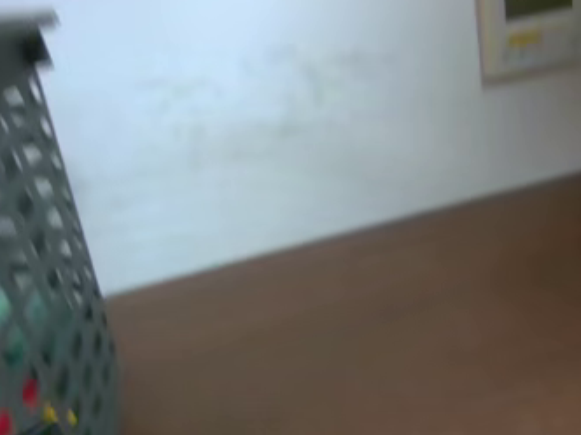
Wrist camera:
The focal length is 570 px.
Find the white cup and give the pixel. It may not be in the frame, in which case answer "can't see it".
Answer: can't see it
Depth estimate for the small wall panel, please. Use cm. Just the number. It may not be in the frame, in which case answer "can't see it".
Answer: 58.5
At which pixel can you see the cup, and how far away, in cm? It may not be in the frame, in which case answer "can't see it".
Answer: can't see it
